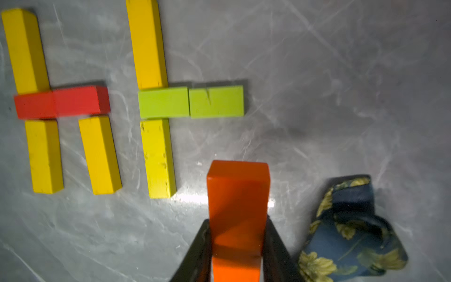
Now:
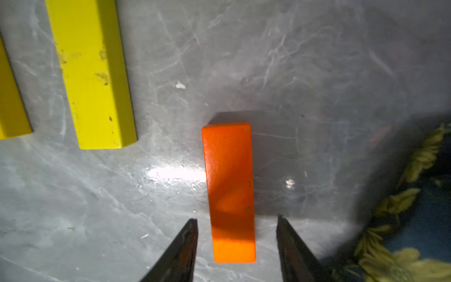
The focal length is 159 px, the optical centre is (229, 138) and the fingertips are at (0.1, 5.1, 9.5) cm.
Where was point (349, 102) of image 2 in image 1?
[287, 172]
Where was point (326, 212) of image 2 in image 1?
[282, 232]
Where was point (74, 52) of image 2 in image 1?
[151, 153]
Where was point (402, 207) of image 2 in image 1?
[313, 230]
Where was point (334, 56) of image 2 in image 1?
[276, 149]
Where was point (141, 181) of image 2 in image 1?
[177, 214]
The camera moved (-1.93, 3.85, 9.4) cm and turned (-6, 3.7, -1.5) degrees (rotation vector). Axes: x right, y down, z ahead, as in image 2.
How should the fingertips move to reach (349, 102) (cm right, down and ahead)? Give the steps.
In image 1: (287, 172)
Lens distortion: small
With the camera's turn undone = (287, 172) rotated by (6, -3.7, 1.5) degrees = (274, 156)
Parallax in x = 274 - 349 = -75 px
Pixels from centre = 274 - 229 = 45 px
Depth = (focal length * move right - pixels from centre * move ahead) / parallax = (159 * (-1.93) - 45 * 9.4) / (-75) = (-306.87 - 423) / (-75) = -729.87 / (-75) = 9.7 cm
Right of the camera = (x - centre x) * depth / focal length = (349 - 229) * 9.7 / 159 = 7.3 cm
Down from the camera = (y - centre y) * depth / focal length = (102 - 138) * 9.7 / 159 = -2.2 cm
Offset = (right, down, depth) - fingertips = (7.3, -2.2, 9.7) - (0.1, 5.1, 9.5) = (7.2, -7.3, 0.2) cm
Between the fingers? no
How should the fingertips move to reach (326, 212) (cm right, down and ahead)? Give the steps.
In image 1: (282, 232)
Lens distortion: small
With the camera's turn undone = (282, 232) rotated by (6, -3.7, 1.5) degrees = (266, 210)
Parallax in x = 266 - 326 = -60 px
Pixels from centre = 266 - 229 = 37 px
Depth = (focal length * move right - pixels from centre * move ahead) / parallax = (159 * (-1.93) - 37 * 9.4) / (-60) = (-306.87 - 347.8) / (-60) = -654.67 / (-60) = 10.9 cm
Right of the camera ~ 6.6 cm
Down from the camera ~ 4.7 cm
Offset = (right, down, depth) - fingertips = (6.6, 4.7, 10.9) - (0.1, 5.1, 9.5) = (6.5, -0.4, 1.4) cm
Between the fingers? no
